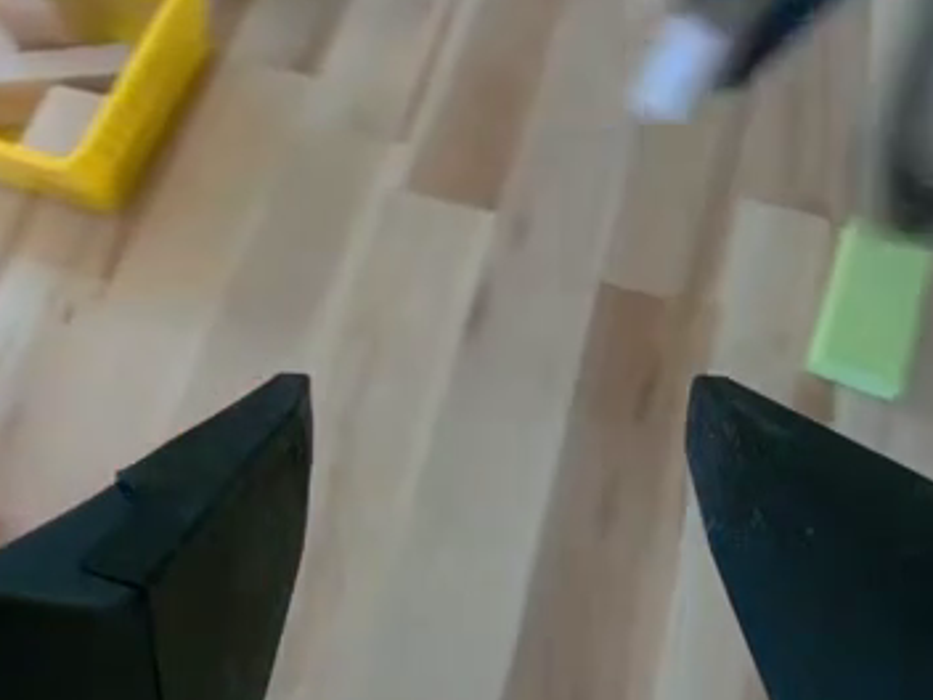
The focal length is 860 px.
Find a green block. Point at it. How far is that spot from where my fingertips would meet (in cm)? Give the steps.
Where the fingertips would meet: pixel (518, 420), depth: about 11.0 cm
Green block: pixel (876, 306), depth: about 29.9 cm
Ahead = object depth - fingertip depth = 29.9 - 11.0 = 18.9 cm
Right of the fingertips: about 14.3 cm
Down from the fingertips: about -0.6 cm
Straight-line distance = sqrt(ahead^2 + right^2 + down^2) = sqrt(18.9^2 + 14.3^2 + (-0.6)^2) = 23.7 cm
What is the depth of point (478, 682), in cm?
26.7
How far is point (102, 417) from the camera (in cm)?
30.8
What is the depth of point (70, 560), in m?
0.061
